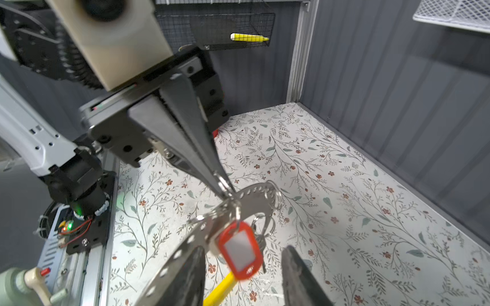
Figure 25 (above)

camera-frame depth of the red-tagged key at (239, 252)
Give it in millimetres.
113 millimetres or so.
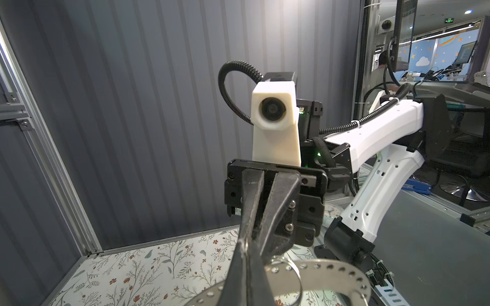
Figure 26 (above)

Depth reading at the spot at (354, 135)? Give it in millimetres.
294 millimetres.
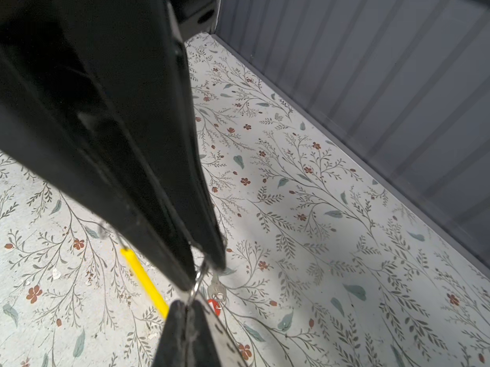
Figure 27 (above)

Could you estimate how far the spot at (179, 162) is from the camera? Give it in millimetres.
Roughly 66 millimetres from the viewpoint.
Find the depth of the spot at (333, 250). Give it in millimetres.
About 457 millimetres from the camera.
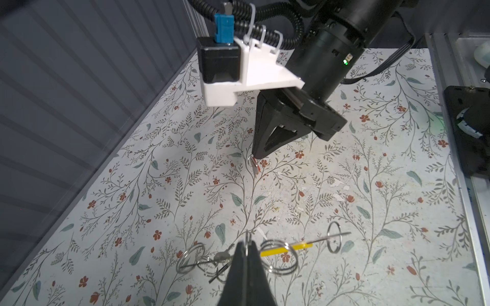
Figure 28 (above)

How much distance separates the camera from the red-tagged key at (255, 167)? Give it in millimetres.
The red-tagged key at (255, 167) sits about 361 millimetres away.
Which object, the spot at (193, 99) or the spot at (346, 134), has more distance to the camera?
Probably the spot at (193, 99).
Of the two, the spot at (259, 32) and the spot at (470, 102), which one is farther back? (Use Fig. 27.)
Looks like the spot at (259, 32).
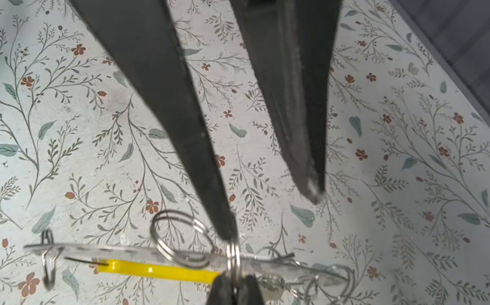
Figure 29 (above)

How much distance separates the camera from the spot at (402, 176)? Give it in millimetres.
Around 465 millimetres.
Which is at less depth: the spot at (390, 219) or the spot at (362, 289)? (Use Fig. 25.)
The spot at (362, 289) is closer.
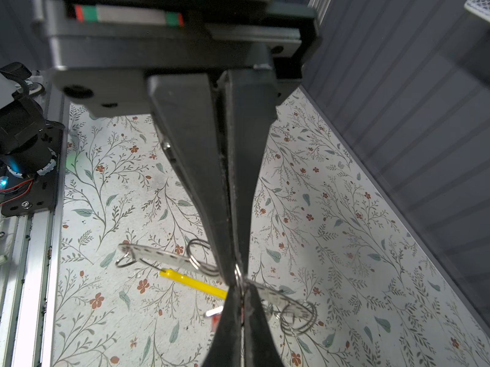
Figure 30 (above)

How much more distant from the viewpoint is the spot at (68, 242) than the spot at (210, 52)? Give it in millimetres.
My estimate is 275 millimetres.
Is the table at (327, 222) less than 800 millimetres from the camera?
yep
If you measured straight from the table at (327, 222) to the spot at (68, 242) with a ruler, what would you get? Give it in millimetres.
Best guess: 501 millimetres.
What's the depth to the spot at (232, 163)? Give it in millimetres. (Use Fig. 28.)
Approximately 377 millimetres.
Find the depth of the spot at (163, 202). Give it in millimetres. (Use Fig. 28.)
About 359 millimetres from the camera.
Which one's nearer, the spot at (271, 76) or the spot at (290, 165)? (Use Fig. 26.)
The spot at (271, 76), it seems.
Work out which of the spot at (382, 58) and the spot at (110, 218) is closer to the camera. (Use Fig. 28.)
Going with the spot at (110, 218).
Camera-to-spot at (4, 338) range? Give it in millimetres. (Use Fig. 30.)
About 271 millimetres.
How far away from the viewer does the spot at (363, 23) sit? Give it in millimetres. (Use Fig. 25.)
The depth is 547 millimetres.
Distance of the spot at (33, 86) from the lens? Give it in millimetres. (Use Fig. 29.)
420 millimetres or so.
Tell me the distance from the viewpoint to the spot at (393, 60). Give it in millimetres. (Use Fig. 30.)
Depth: 510 millimetres.
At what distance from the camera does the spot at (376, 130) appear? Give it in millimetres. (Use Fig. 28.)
The depth is 352 millimetres.
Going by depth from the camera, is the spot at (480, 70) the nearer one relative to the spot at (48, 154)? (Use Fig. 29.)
nope
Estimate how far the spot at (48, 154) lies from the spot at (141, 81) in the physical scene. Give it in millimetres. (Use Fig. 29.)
It comes to 386 millimetres.
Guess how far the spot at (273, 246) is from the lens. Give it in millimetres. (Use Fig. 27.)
About 430 millimetres from the camera.
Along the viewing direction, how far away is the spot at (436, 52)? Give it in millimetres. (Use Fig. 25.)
Somewhere near 420 millimetres.
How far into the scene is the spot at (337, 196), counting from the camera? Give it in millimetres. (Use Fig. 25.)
Estimated at 494 millimetres.
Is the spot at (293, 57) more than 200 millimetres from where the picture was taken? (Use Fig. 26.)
yep
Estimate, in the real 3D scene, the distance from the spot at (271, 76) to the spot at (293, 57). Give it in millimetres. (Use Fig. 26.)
They're about 483 millimetres apart.
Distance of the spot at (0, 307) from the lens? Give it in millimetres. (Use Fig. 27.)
Roughly 271 millimetres from the viewpoint.
